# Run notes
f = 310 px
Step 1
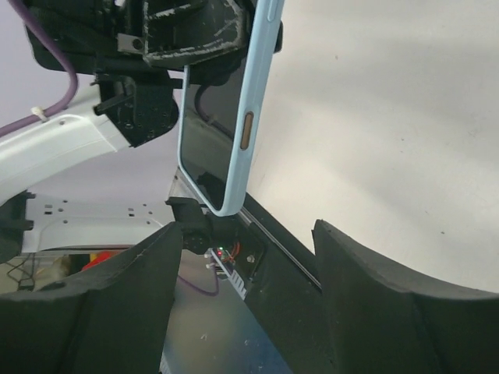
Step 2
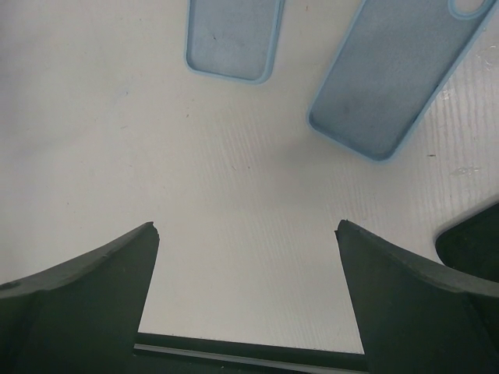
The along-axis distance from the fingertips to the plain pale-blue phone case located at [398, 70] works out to 12.1 centimeters.
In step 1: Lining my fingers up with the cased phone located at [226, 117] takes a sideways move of 1.1 centimeters left.
